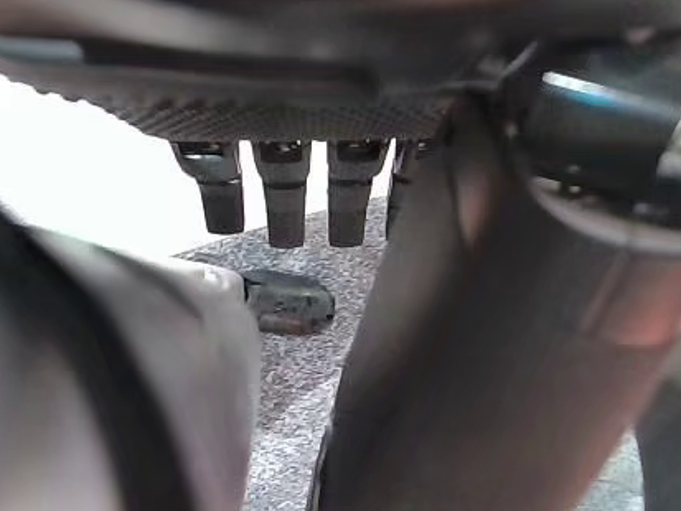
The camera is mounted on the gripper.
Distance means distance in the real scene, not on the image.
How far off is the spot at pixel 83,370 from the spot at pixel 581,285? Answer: 6.9 cm
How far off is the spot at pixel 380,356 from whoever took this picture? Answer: 7.7 cm
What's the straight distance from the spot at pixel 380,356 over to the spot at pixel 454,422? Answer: 1.4 cm
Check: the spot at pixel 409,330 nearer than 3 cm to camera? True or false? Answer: false
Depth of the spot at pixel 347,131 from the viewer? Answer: 7.9 cm
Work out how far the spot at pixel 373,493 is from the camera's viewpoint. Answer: 8.3 cm
